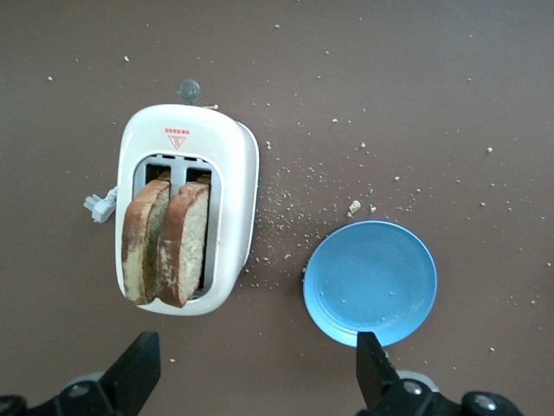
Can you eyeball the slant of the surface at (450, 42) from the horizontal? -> around 0°
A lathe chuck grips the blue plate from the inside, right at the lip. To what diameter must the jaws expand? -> around 7.1in
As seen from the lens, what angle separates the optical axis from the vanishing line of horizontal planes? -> around 82°
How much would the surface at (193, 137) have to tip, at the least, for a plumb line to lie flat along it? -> around 89°
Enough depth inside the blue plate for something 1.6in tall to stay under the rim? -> no
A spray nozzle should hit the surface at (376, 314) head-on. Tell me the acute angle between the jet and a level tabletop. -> around 89°
